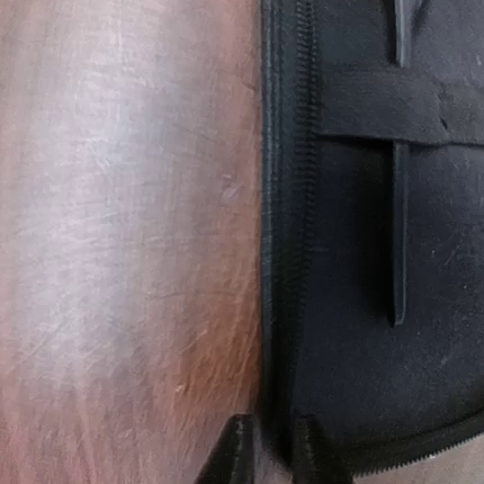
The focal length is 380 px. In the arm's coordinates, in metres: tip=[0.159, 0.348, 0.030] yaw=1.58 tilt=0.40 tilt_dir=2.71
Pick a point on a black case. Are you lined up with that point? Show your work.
Black case: at (442, 265)
Going straight down, the gripper lands at: (263, 403)
Error right in the picture ~ 0.055 m
Error up in the picture ~ 0.040 m
Picture right, in the arm's axes = (cos(yaw), sin(yaw)) = (cos(1.58), sin(1.58)) = (-0.009, 1.000)
Picture up, in the arm's axes = (-sin(yaw), cos(yaw)) = (-1.000, -0.009)
Move = error right * picture right + error up * picture up = 0.055 * (-0.009, 1.000) + 0.040 * (-1.000, -0.009) = (-0.040, 0.055) m
Target = tip + move = (0.159, 0.348) + (-0.040, 0.055) = (0.119, 0.403) m
Length of the move = sqrt((-0.040)**2 + 0.055**2) = 0.068 m
Lined up (within 0.02 m)? 0.068 >= 0.02, so no
